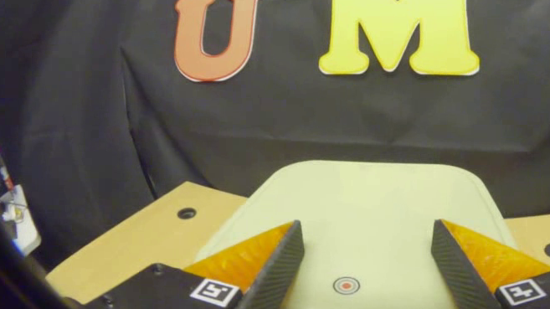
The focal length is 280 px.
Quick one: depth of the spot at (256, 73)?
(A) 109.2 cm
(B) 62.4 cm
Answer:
B
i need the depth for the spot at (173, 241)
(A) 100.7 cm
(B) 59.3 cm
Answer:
B
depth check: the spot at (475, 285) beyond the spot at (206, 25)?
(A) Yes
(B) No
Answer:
B
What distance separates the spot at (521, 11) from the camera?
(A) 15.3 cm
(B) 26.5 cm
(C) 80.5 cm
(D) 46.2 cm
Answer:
B
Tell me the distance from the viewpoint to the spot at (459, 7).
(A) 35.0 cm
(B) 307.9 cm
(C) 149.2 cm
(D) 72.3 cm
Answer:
A
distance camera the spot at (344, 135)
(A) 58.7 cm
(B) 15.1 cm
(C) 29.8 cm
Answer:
A
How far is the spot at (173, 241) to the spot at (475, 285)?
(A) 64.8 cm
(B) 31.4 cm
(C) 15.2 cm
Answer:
A
